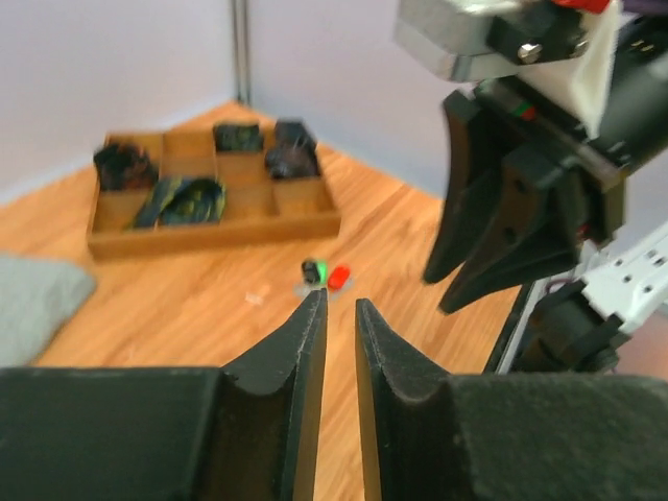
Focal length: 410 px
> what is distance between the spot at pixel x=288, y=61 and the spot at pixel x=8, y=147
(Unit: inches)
20.0 inches
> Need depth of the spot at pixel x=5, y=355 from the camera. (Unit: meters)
0.423 meters
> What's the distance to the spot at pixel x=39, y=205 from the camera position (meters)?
0.613 meters
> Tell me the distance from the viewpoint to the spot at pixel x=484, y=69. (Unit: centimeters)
12.8 centimeters
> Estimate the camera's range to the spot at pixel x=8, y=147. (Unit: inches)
23.3 inches
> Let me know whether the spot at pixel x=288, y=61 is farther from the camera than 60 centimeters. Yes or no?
yes
